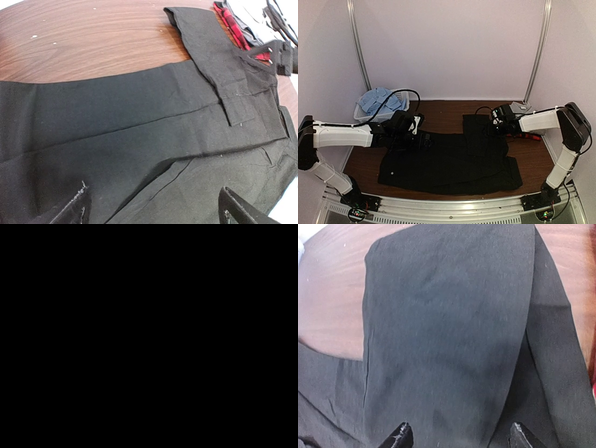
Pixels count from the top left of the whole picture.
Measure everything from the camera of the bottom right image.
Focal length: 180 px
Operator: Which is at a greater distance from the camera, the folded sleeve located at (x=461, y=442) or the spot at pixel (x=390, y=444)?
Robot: It's the folded sleeve located at (x=461, y=442).
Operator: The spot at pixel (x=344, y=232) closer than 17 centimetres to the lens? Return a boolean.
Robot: false
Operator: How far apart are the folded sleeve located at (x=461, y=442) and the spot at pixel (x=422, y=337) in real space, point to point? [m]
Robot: Straight line: 0.090 metres.
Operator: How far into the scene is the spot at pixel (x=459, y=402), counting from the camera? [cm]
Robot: 12.8 centimetres.
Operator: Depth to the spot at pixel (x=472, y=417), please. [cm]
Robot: It's roughly 12.4 centimetres from the lens.
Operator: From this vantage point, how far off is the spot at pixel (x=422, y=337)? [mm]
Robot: Approximately 150 millimetres.
